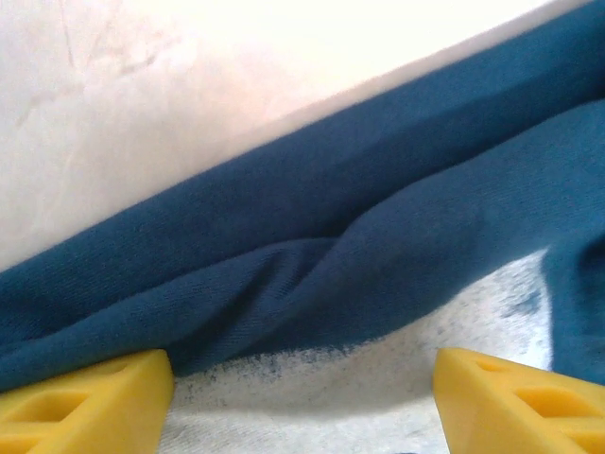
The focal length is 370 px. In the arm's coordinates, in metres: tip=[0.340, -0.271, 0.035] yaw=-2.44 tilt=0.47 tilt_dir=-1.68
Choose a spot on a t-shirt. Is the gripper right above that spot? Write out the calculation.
T-shirt: at (378, 227)
Where the gripper would land: (295, 362)
Error right in the picture ≈ 0.018 m
Error up in the picture ≈ 0.036 m
Picture right, in the arm's axes = (cos(yaw), sin(yaw)) = (cos(-2.44), sin(-2.44)) = (-0.764, -0.645)
Picture up, in the arm's axes = (-sin(yaw), cos(yaw)) = (0.645, -0.764)
Move = error right · picture right + error up · picture up = 0.018 · (-0.764, -0.645) + 0.036 · (0.645, -0.764) = (0.009, -0.039) m
New position = tip + move = (0.340, -0.271) + (0.009, -0.039) = (0.349, -0.310) m
Distance to move = √(0.009² + (-0.039)²) = 0.040 m
Lined up (within 0.02 m)? 0.040 ≥ 0.02, so no
